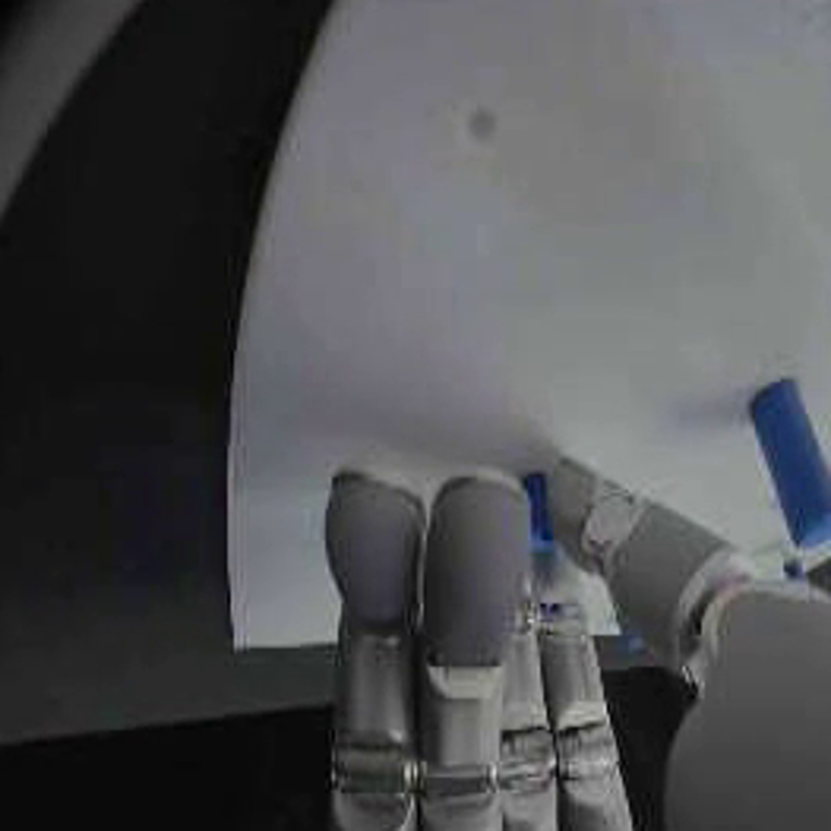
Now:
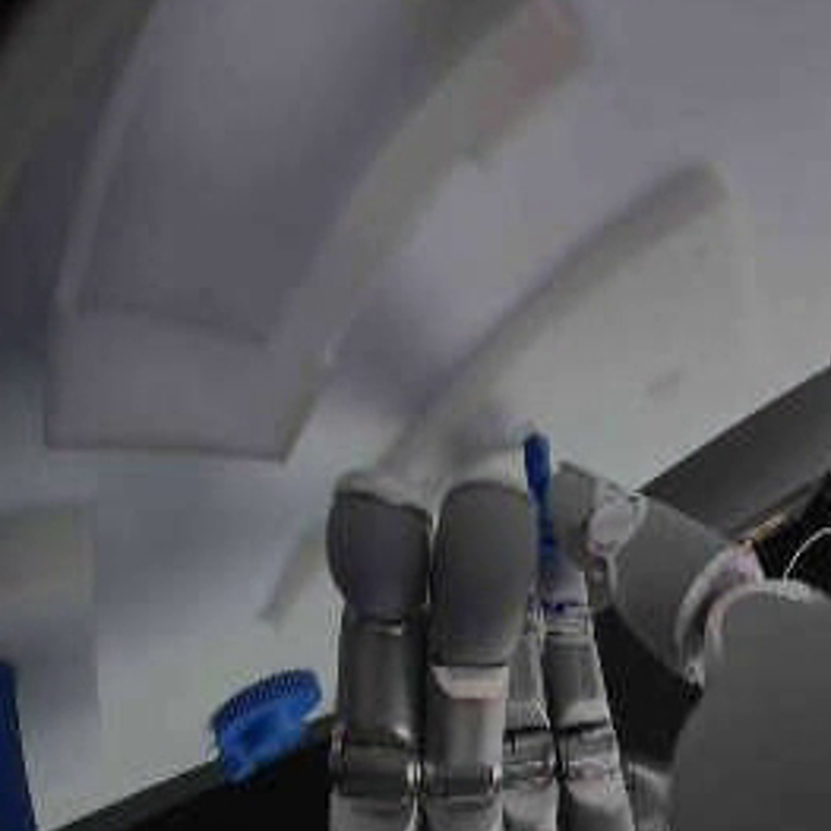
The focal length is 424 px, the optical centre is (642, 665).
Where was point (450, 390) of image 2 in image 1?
out of view
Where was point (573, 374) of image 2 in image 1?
out of view
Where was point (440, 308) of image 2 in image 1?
out of view
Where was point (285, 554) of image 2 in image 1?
out of view
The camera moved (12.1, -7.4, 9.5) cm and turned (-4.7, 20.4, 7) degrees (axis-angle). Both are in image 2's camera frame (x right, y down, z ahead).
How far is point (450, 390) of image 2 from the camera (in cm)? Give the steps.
In image 1: out of view, so can't triangulate
Depth ~ 8.9 cm
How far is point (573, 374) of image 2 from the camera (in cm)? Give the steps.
In image 1: out of view, so can't triangulate
Depth ~ 10.9 cm
